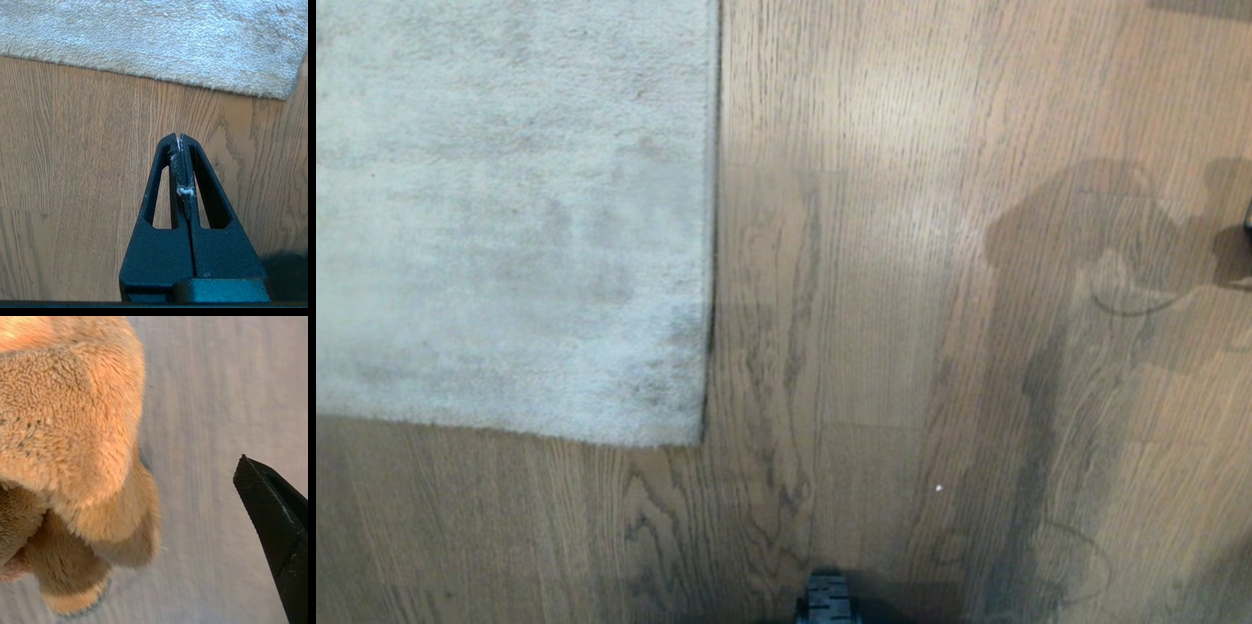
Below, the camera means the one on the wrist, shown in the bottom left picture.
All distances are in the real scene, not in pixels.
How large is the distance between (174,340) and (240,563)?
18.4cm

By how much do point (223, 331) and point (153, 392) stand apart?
5.7 cm

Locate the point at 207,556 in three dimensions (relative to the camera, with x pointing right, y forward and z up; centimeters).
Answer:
(3.8, 26.3, -6.6)

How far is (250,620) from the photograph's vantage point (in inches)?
12.86

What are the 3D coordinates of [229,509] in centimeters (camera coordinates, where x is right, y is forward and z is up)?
(5.3, 26.1, -2.9)

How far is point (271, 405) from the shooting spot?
0.828 feet

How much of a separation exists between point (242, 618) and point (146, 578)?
0.13 meters

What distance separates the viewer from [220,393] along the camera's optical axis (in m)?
0.23

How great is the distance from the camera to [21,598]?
0.667ft

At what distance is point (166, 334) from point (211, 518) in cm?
13.1

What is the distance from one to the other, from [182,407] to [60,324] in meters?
0.10

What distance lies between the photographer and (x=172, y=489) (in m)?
0.23

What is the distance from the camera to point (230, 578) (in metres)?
0.29

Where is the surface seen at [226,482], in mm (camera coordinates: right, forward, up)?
(49, 253, -9)

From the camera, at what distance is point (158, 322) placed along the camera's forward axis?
19.2 cm

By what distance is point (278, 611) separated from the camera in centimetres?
34.5

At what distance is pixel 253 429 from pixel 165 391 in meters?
0.08

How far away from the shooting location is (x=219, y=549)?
26.8 centimetres
